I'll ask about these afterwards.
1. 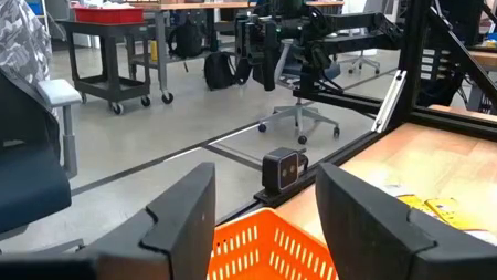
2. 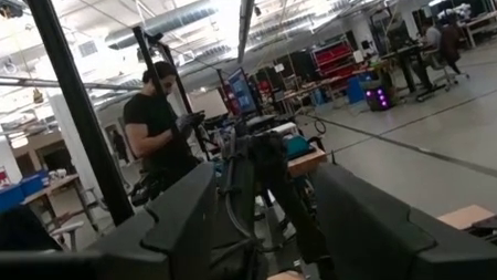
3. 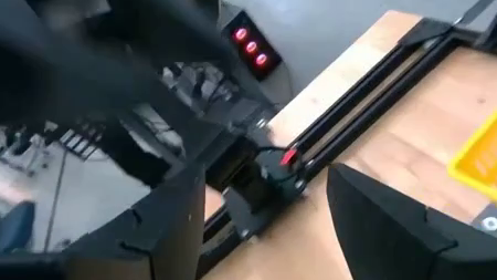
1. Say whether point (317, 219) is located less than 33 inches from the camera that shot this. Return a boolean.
true
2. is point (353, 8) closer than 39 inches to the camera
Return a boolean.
false
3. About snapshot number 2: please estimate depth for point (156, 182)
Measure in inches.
83.6 inches
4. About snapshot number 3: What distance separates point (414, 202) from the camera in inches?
3.1 inches
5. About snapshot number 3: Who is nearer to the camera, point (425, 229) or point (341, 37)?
point (425, 229)
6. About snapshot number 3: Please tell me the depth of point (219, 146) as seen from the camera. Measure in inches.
18.9 inches
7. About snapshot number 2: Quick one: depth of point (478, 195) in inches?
105.9 inches
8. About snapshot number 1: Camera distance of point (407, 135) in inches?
27.9 inches
